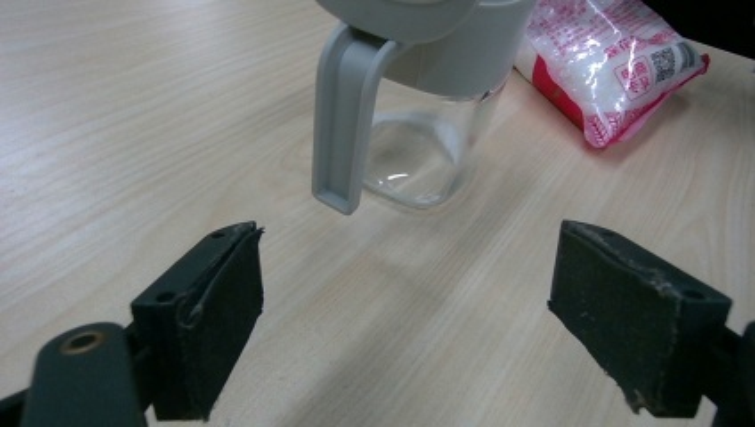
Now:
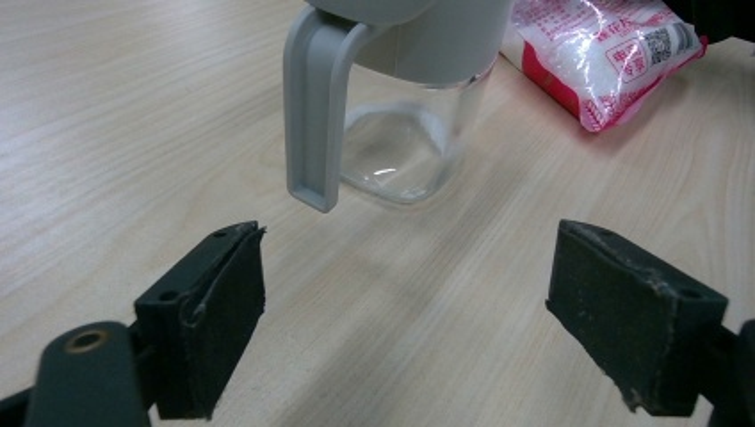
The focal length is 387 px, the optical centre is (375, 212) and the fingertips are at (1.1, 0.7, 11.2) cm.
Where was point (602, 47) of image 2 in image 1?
[611, 63]
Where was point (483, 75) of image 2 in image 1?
[498, 89]
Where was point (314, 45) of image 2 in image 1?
[345, 59]
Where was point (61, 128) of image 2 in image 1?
[92, 130]
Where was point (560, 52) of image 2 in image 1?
[570, 67]
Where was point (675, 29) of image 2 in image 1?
[679, 49]
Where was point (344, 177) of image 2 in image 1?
[364, 181]
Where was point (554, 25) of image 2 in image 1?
[567, 39]
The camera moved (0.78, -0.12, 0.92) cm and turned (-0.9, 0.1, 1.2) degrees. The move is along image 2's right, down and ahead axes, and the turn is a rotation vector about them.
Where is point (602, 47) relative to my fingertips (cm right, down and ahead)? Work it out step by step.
Same point in image 1: (611, 63)
Lens distortion: small
Corrected for the turn = (611, 63) rotated by (0.9, -0.1, -1.2) degrees = (608, 51)
Disparity in x = 608 − 602 = 6 px, too small to triangulate
Depth ≈ 24.1 cm
Right of the camera ≈ 14.3 cm
Down from the camera ≈ -10.4 cm
From the fingertips = (right, down, depth) − fingertips = (14.3, -10.4, 24.1) − (1.1, 0.7, 11.2) = (13.2, -11.1, 12.9) cm
Between the fingers? no
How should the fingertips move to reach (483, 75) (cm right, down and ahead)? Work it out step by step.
Same point in image 1: (498, 89)
Lens distortion: small
Corrected for the turn = (498, 89) rotated by (0.9, -0.1, -1.2) degrees = (495, 80)
Disparity in x = 495 − 483 = 12 px
Pixels from centre = 495 − 375 = 120 px
Depth = (focal length × move right − pixels from centre × move ahead) ÷ disparity = (387 × 0.78 − 120 × 0.92) ÷ 12 = (301.86 − 110.4) ÷ 12 = 191.46 ÷ 12 = 16.0 cm
Right of the camera = (x − centre x) × depth ÷ focal length = (483 − 375) × 16.0 ÷ 387 = 4.5 cm
Down from the camera = (y − centre y) × depth ÷ focal length = (75 − 212) × 16.0 ÷ 387 = -5.7 cm
From the fingertips = (right, down, depth) − fingertips = (4.5, -5.7, 16.0) − (1.1, 0.7, 11.2) = (3.4, -6.4, 4.8) cm
Between the fingers? no
